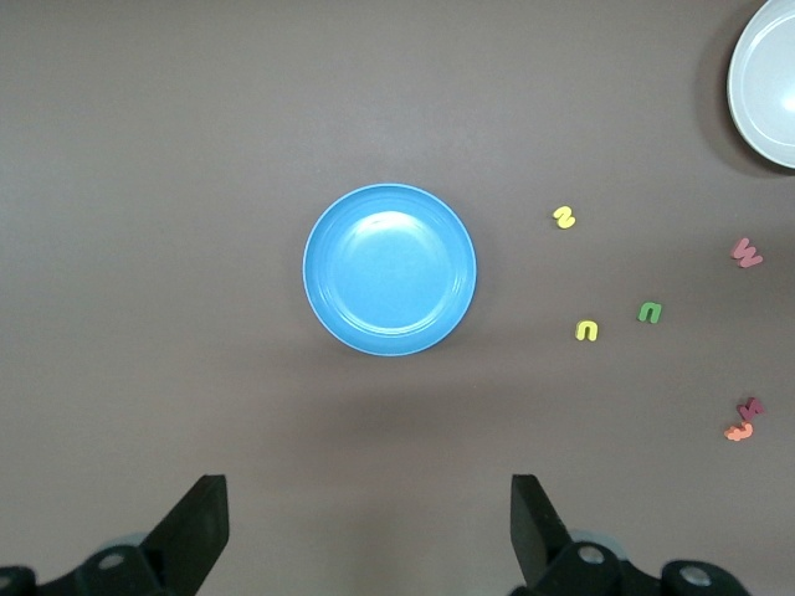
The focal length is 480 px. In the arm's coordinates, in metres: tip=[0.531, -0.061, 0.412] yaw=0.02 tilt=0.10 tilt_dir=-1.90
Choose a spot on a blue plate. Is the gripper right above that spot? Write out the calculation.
Blue plate: at (390, 270)
Where the gripper would land: (404, 293)
Offset right in the image: about -0.015 m
Offset up in the image: about 0.027 m
Image right, in the arm's axes = (cos(yaw), sin(yaw)) = (cos(0.02), sin(0.02)) = (1.000, 0.020)
Image up, in the arm's axes = (-sin(yaw), cos(yaw)) = (-0.020, 1.000)
Move = offset right * image right + offset up * image up = -0.015 * (1.000, 0.020) + 0.027 * (-0.020, 1.000) = (-0.016, 0.027) m
Goal = tip + move = (0.531, -0.061) + (-0.016, 0.027) = (0.515, -0.034) m
Distance to move = sqrt((-0.016)^2 + 0.027^2) = 0.031 m
Lined up (within 0.02 m)? 0.031 >= 0.02, so no
